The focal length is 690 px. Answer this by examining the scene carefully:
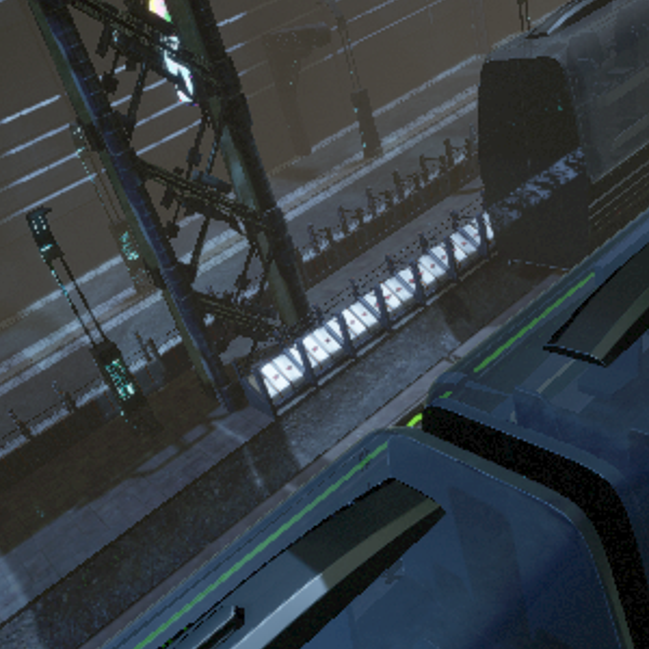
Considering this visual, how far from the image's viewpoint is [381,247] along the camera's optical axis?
820 inches

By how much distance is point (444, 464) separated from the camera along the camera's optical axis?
5.64m

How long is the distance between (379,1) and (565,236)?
20.8 m

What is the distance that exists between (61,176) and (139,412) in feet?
44.1

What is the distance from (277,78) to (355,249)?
12.2 metres

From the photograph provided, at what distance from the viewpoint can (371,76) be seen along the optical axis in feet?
110

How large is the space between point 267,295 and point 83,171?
35.9 ft

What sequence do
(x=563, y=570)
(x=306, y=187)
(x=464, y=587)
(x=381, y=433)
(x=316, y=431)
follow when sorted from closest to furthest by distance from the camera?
(x=563, y=570), (x=464, y=587), (x=381, y=433), (x=316, y=431), (x=306, y=187)

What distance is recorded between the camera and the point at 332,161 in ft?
96.3

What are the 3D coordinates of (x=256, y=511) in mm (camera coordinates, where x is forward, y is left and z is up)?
(13027, 1348, -3667)

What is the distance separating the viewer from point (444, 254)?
1806 cm

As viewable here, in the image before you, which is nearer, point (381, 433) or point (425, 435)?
point (425, 435)

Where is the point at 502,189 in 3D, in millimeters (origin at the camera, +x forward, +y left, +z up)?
(16766, -4065, 3014)

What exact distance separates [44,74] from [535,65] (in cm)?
1724

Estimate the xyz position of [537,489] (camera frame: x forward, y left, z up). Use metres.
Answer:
(4.99, -1.53, -1.22)

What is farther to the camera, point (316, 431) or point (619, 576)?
point (316, 431)

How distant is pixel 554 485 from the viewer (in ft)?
17.9

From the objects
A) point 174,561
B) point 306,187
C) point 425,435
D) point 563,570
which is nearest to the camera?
point 563,570

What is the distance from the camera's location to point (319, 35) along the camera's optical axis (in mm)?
26632

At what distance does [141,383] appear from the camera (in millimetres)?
17083

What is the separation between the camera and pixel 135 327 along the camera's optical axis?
827 inches

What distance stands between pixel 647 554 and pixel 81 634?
10.6 m

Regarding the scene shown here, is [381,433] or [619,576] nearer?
[619,576]
